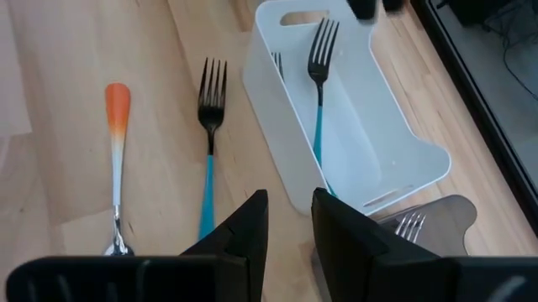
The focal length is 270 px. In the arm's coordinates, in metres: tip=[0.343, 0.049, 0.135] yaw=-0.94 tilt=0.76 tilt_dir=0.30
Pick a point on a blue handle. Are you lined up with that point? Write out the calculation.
Blue handle: at (208, 214)
Spot straight below the gripper: (229, 227)
Offset right in the picture ~ -0.021 m
Offset up in the picture ~ 0.010 m
Picture right, in the arm's axes = (cos(yaw), sin(yaw)) = (cos(-0.94), sin(-0.94)) = (0.590, -0.808)
Picture up, in the arm's axes = (-sin(yaw), cos(yaw)) = (0.808, 0.590)
Move = offset right * picture right + offset up * picture up = -0.021 * (0.590, -0.808) + 0.010 * (0.808, 0.590) = (-0.004, 0.023) m
New position = tip + move = (0.343, 0.049) + (-0.004, 0.023) = (0.339, 0.072) m
Length of the move = sqrt((-0.004)**2 + 0.023**2) = 0.023 m
Lined up (within 0.02 m)? 0.023 >= 0.02, so no
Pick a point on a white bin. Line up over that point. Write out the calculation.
White bin: at (382, 164)
Spot straight below the gripper: (229, 227)
Offset right in the picture ~ 0.173 m
Offset up in the picture ~ 0.074 m
Picture right, in the arm's axes = (cos(yaw), sin(yaw)) = (cos(-0.94), sin(-0.94)) = (0.590, -0.808)
Picture up, in the arm's axes = (-sin(yaw), cos(yaw)) = (0.808, 0.590)
Move = offset right * picture right + offset up * picture up = 0.173 * (0.590, -0.808) + 0.074 * (0.808, 0.590) = (0.162, -0.096) m
New position = tip + move = (0.343, 0.049) + (0.162, -0.096) = (0.505, -0.047) m
Length of the move = sqrt(0.162**2 + (-0.096)**2) = 0.188 m
Lined up before moving (within 0.02 m)? 0.188 >= 0.02, so no
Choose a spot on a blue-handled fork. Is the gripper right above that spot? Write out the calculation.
Blue-handled fork: at (212, 96)
Spot straight below the gripper: (229, 227)
Offset right in the picture ~ -0.025 m
Offset up in the picture ~ 0.128 m
Picture right, in the arm's axes = (cos(yaw), sin(yaw)) = (cos(-0.94), sin(-0.94)) = (0.590, -0.808)
Picture up, in the arm's axes = (-sin(yaw), cos(yaw)) = (0.808, 0.590)
Move = offset right * picture right + offset up * picture up = -0.025 * (0.590, -0.808) + 0.128 * (0.808, 0.590) = (0.089, 0.096) m
New position = tip + move = (0.343, 0.049) + (0.089, 0.096) = (0.432, 0.145) m
Length of the move = sqrt(0.089**2 + 0.096**2) = 0.131 m
Lined up (within 0.02 m)? 0.131 >= 0.02, so no
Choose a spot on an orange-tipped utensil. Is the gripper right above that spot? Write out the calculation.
Orange-tipped utensil: at (116, 91)
Spot straight below the gripper: (229, 227)
Offset right in the picture ~ -0.111 m
Offset up in the picture ~ 0.116 m
Picture right, in the arm's axes = (cos(yaw), sin(yaw)) = (cos(-0.94), sin(-0.94)) = (0.590, -0.808)
Picture up, in the arm's axes = (-sin(yaw), cos(yaw)) = (0.808, 0.590)
Move = offset right * picture right + offset up * picture up = -0.111 * (0.590, -0.808) + 0.116 * (0.808, 0.590) = (0.028, 0.158) m
New position = tip + move = (0.343, 0.049) + (0.028, 0.158) = (0.371, 0.207) m
Length of the move = sqrt(0.028**2 + 0.158**2) = 0.160 m
Lined up (within 0.02 m)? 0.160 >= 0.02, so no
